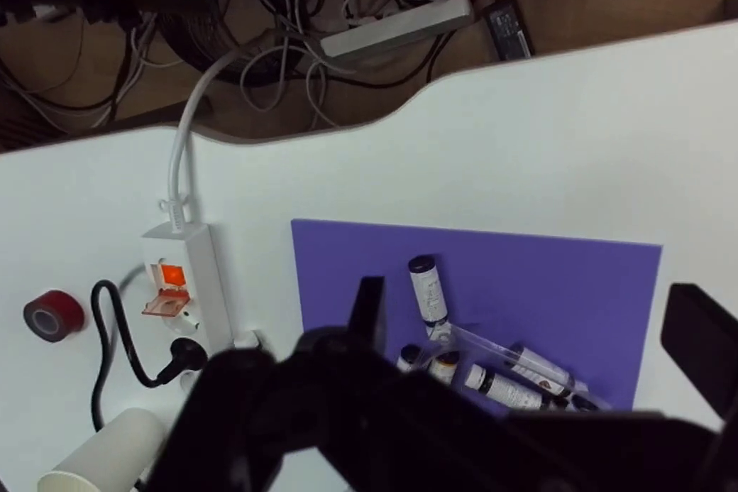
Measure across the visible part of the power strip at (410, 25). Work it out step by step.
Physical size ~ 31.9 cm
Endpoints: (325, 54), (471, 6)
Size in the image = sqrt((471 - 325)**2 + (54 - 6)**2) = 154 px
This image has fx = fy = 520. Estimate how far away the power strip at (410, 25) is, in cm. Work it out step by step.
Distance from the camera = focal length * physical size / size in the image = 520 * 31.9 / 154 = 107.7 cm
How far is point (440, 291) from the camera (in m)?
0.47
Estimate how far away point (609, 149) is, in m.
0.41
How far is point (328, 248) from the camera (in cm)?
48.5
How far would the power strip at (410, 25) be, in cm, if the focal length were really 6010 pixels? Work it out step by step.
Distance from the camera = focal length * physical size / size in the image = 6010 * 31.9 / 154 = 1244.9 cm
